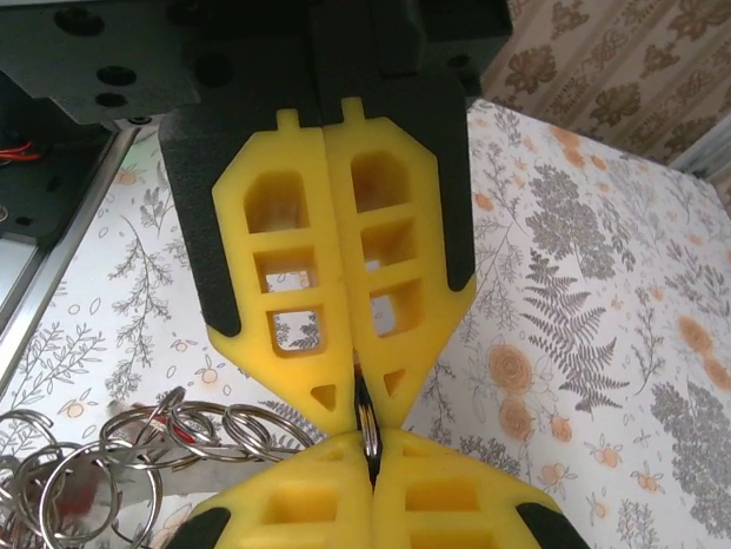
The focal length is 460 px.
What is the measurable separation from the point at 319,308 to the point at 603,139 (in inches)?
29.43

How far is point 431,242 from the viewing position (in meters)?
0.087

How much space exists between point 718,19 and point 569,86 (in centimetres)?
17.2

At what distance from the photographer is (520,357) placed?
1.212ft

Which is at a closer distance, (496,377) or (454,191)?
(454,191)

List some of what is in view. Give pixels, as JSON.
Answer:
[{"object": "keyring", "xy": [366, 410]}]

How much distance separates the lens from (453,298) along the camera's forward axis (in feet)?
0.298

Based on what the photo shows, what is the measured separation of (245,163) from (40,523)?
20.6 centimetres

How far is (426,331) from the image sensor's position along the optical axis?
0.091 m

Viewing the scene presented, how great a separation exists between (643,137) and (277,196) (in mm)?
772

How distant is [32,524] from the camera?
192 millimetres

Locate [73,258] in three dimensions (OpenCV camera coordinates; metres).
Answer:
(-0.188, -0.010, 0.293)

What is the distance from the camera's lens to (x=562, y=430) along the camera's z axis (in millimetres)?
345

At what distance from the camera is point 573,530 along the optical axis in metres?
0.058

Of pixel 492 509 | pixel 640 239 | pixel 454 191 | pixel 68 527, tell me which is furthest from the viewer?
pixel 640 239

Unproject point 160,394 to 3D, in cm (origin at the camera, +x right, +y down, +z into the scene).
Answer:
(-12.0, 7.0, 26.7)

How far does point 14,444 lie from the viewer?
232 mm

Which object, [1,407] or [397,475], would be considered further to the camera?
[1,407]
